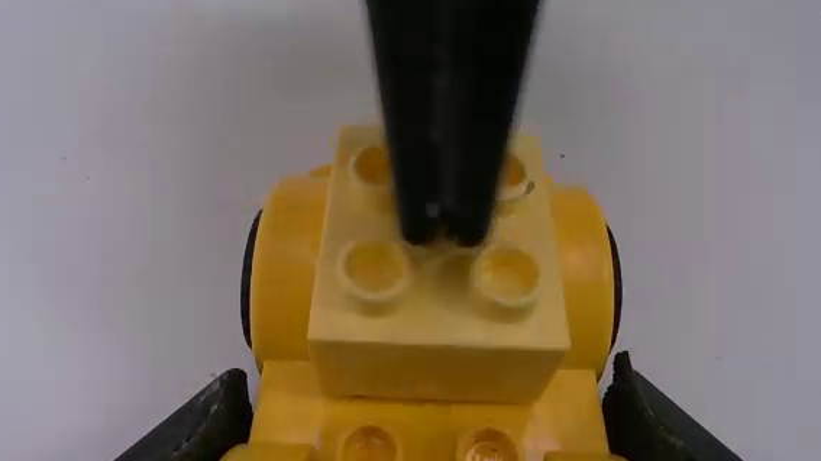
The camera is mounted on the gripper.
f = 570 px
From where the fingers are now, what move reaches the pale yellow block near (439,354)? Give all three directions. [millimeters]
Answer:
Estimate: 2 millimeters to the right, 26 millimeters up and 17 millimeters back.
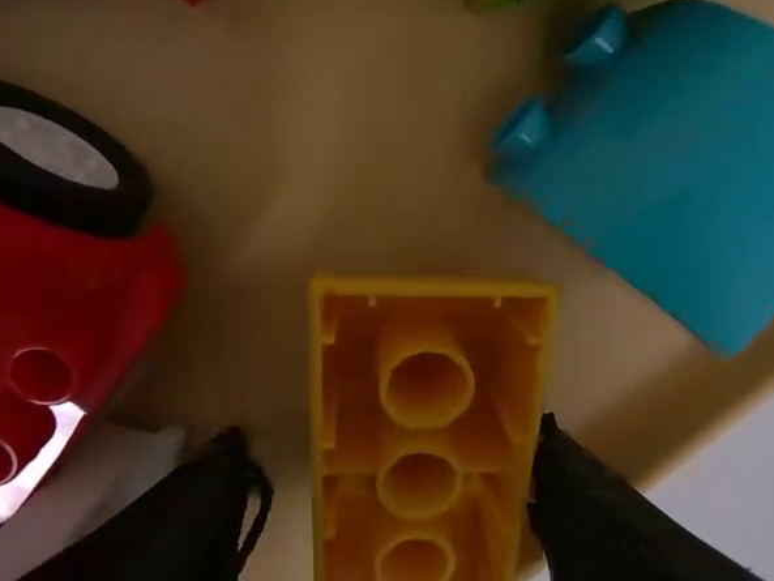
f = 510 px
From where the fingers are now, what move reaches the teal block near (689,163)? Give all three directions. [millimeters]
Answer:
Estimate: 34 millimeters to the right, 58 millimeters up and 12 millimeters back.
